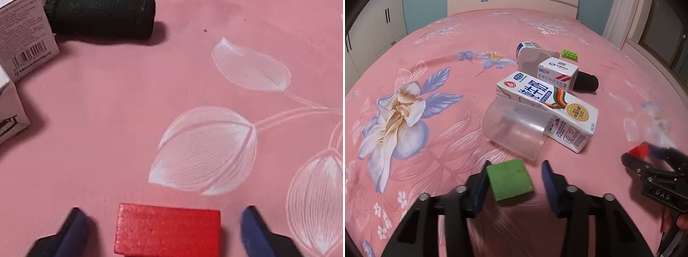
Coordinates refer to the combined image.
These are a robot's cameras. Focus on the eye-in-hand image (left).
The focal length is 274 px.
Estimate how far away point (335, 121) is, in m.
0.135
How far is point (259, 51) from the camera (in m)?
0.172
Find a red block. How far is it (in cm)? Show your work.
Position in the image: (168, 238)
Edge pixels: (116, 230), (221, 237)
Span in pixels = sqrt((221 - 116)^2 + (237 - 230)^2) = 105 px
True span ≈ 3.9 cm
Depth = focal length * true span / span in pixels = 274 * 3.9 / 105 = 10.2 cm
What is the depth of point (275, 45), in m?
0.176
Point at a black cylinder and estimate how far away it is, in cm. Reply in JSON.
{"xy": [103, 15], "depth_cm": 17.6}
